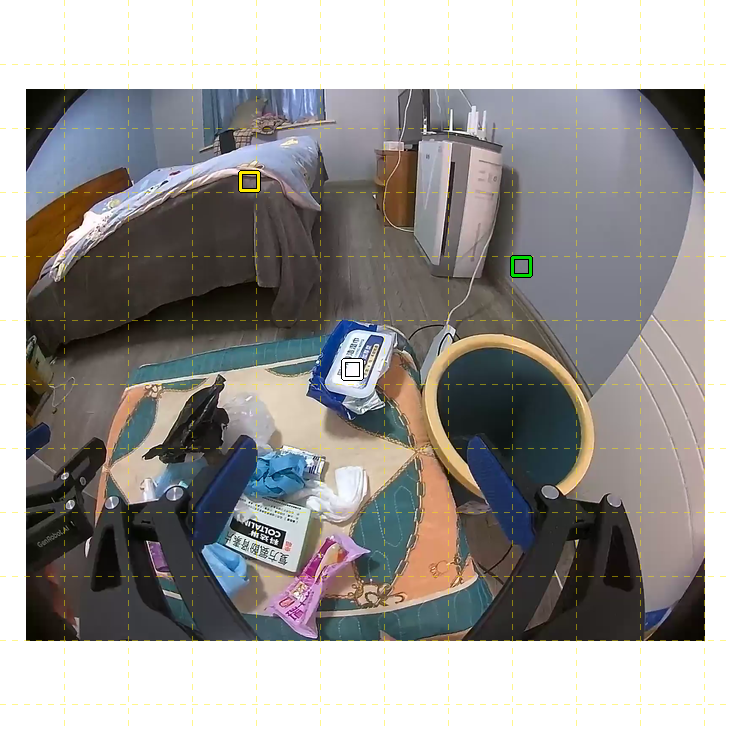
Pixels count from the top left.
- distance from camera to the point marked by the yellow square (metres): 0.532
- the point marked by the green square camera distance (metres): 0.778
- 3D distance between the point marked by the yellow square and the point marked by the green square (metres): 0.936
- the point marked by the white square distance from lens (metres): 0.313
